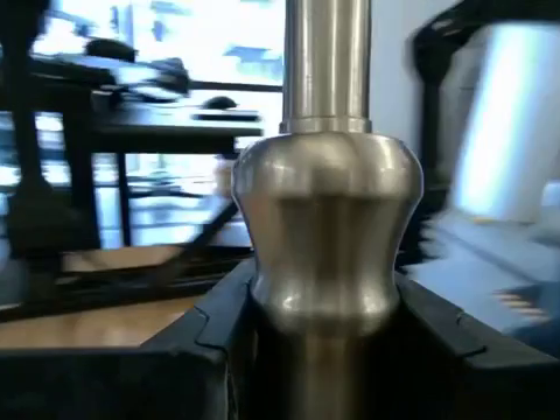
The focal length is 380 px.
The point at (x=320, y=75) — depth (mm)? 71 millimeters
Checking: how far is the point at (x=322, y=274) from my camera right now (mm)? 71 millimeters
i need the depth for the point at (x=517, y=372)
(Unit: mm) 45 millimeters
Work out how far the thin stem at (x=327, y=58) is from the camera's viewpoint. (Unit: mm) 71 millimeters
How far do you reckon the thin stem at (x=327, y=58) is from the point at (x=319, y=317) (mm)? 49 millimeters
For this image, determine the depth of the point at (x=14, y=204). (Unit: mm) 462 millimeters
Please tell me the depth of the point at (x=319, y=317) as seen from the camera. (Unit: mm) 71 millimeters
